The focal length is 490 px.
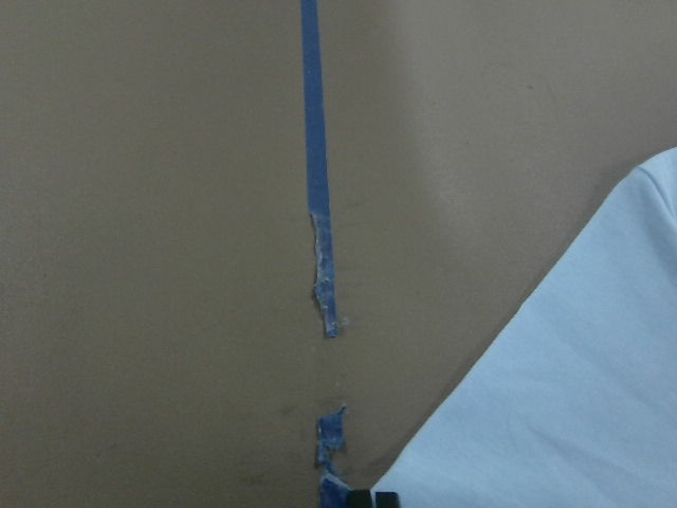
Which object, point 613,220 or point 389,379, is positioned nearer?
point 389,379

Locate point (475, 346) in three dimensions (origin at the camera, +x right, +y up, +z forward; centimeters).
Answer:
(5.5, -3.6, 19.8)

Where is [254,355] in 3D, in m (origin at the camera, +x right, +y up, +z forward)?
(-0.033, -0.038, 0.192)

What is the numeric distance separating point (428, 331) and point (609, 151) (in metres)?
0.14

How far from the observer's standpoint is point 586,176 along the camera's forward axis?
0.805 feet

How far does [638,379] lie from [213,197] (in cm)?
19.5

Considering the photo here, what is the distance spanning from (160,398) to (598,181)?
0.22 m

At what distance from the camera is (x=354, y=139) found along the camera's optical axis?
0.25 metres

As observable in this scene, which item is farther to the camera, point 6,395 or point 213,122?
point 213,122

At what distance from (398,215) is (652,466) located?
138 millimetres

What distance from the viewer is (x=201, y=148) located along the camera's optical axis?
0.24m

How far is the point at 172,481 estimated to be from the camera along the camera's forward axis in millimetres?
169

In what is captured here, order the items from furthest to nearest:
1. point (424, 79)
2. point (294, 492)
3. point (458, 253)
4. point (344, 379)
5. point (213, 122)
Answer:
point (424, 79)
point (213, 122)
point (458, 253)
point (344, 379)
point (294, 492)

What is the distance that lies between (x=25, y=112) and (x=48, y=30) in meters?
0.07

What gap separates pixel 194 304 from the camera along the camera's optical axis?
0.20 metres

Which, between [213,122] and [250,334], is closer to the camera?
[250,334]

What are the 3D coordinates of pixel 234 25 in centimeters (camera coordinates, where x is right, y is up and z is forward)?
(-6.2, 13.6, 28.9)

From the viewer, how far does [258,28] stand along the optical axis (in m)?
0.29

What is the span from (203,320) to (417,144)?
0.444 feet

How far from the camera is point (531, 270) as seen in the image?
0.22 meters

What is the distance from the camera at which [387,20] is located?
0.974 ft

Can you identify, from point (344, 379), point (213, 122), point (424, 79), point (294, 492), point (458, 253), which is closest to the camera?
point (294, 492)

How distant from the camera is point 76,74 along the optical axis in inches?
10.41
